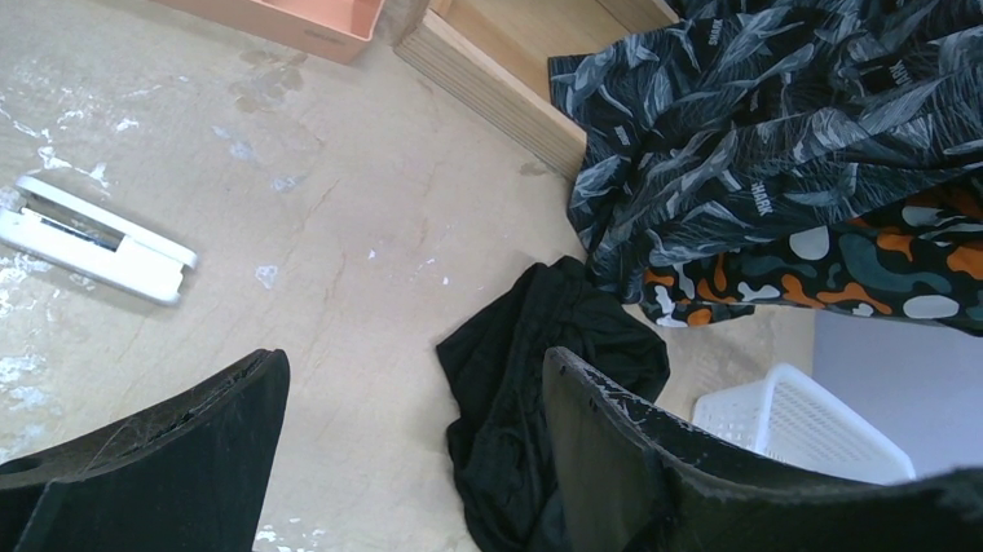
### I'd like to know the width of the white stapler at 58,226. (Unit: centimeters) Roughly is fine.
4 cm or so.

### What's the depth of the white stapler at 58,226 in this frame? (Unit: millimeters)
Roughly 314 mm.

